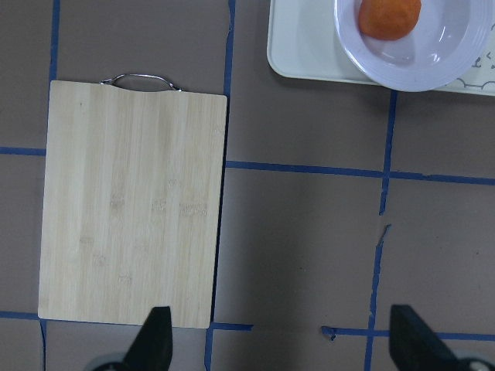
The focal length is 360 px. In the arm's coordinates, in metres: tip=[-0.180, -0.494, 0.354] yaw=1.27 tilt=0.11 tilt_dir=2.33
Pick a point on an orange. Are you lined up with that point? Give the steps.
Orange: at (384, 19)
Where the gripper would land: (247, 223)
Error right in the image ≈ 0.175 m
Error up in the image ≈ 0.262 m
Image right, in the arm's axes = (cos(yaw), sin(yaw)) = (cos(1.27), sin(1.27)) = (0.296, 0.955)
Image up, in the arm's axes = (-sin(yaw), cos(yaw)) = (-0.955, 0.296)
Move = error right × image right + error up × image up = 0.175 × (0.296, 0.955) + 0.262 × (-0.955, 0.296) = (-0.198, 0.245) m
New position = tip + move = (-0.180, -0.494) + (-0.198, 0.245) = (-0.378, -0.249) m
Length of the move = √((-0.198)² + 0.245²) = 0.315 m
Lined up (within 0.02 m)? 0.315 ≥ 0.02, so no
